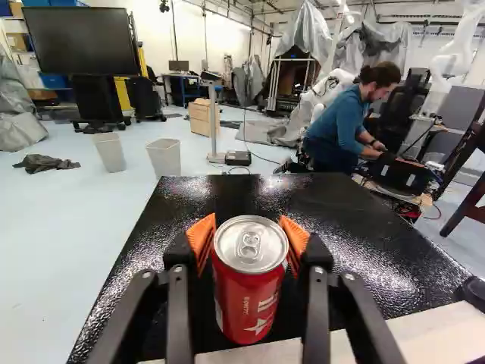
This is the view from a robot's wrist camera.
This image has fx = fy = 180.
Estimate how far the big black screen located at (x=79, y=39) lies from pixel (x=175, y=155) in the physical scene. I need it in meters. 2.599 meters
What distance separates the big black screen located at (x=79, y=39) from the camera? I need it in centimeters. 255.9 centimeters
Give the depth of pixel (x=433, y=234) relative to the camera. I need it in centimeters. 147.9 centimeters
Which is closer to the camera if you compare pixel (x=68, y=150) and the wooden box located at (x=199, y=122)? Pixel (x=68, y=150)
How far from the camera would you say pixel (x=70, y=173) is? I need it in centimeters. 199.1 centimeters
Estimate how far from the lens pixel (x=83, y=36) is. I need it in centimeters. 254.5 centimeters
